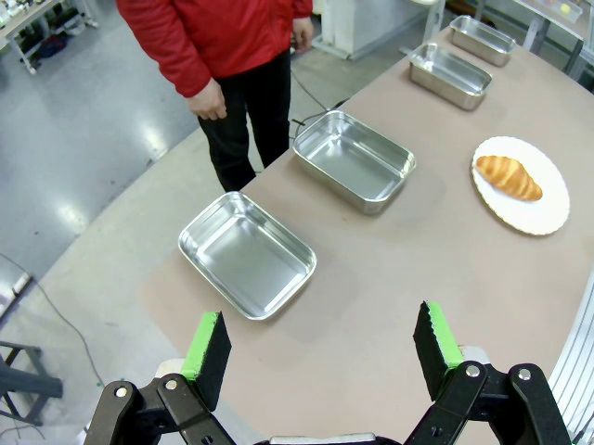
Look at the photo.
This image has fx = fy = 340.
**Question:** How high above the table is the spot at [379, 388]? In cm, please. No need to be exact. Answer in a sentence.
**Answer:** The spot at [379, 388] is 0 centimetres above the table.

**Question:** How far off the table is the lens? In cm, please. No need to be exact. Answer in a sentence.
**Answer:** The lens's height over the table is 47 centimetres.

